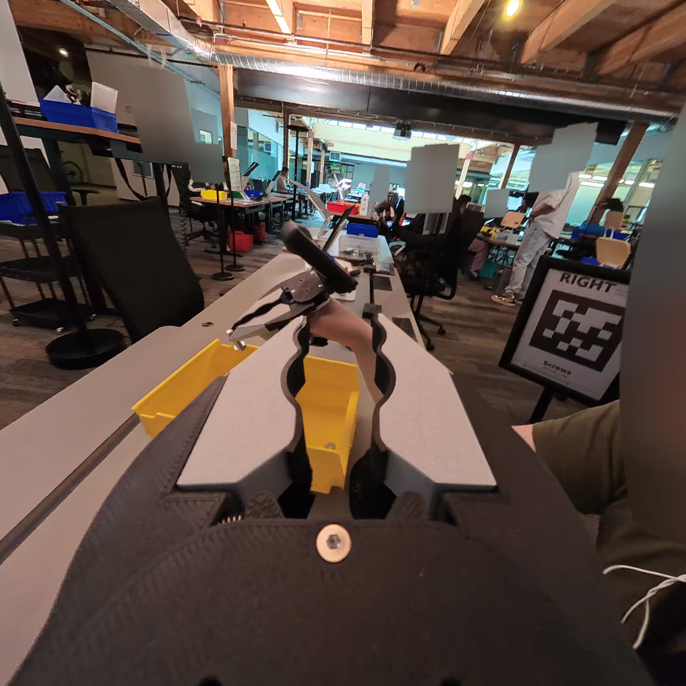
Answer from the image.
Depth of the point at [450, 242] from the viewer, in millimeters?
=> The camera is 2007 mm from the point at [450, 242].
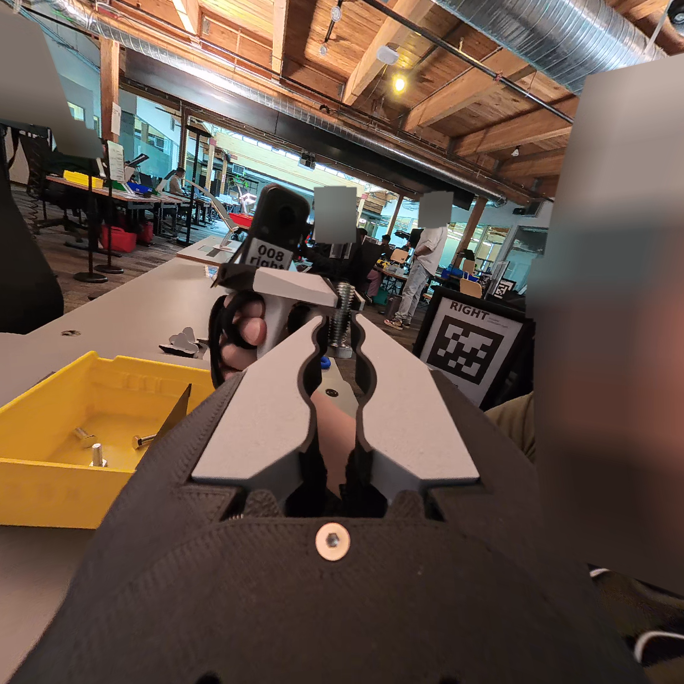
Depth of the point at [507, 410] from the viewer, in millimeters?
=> The camera is 389 mm from the point at [507, 410].
